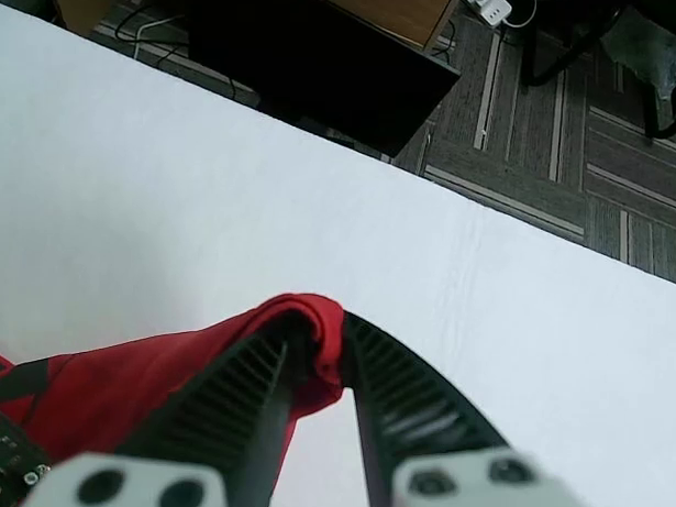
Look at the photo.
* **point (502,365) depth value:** 31.6 centimetres
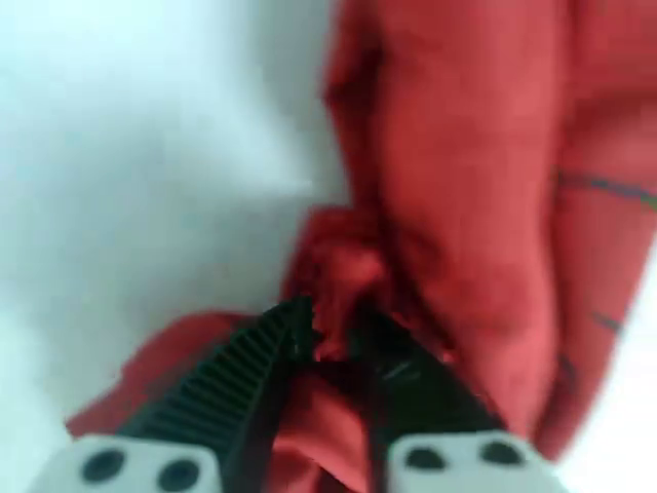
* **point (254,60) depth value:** 11.2 centimetres
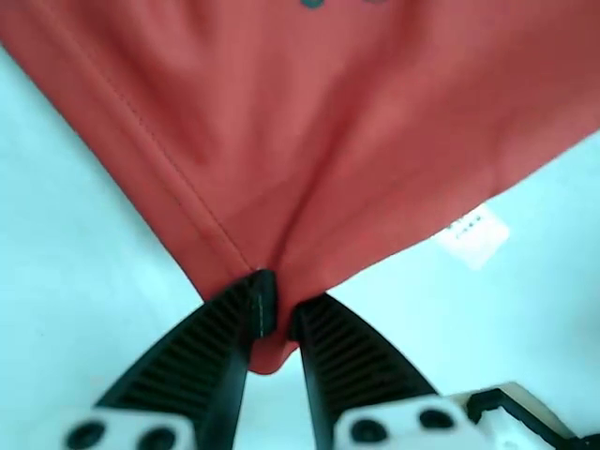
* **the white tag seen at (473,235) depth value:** 16.5 centimetres
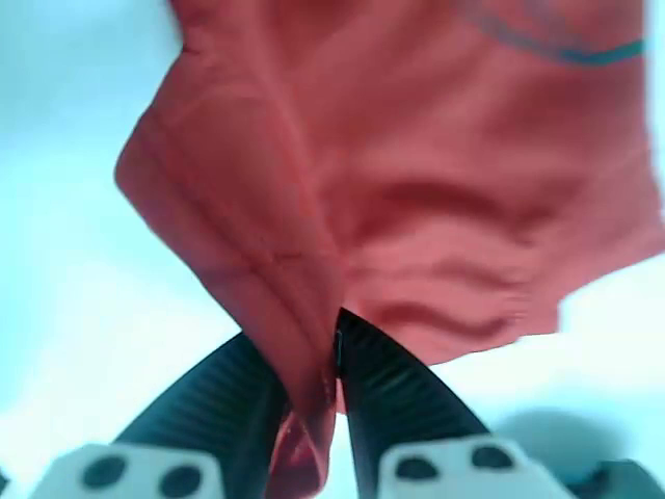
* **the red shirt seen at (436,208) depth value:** 16.6 centimetres
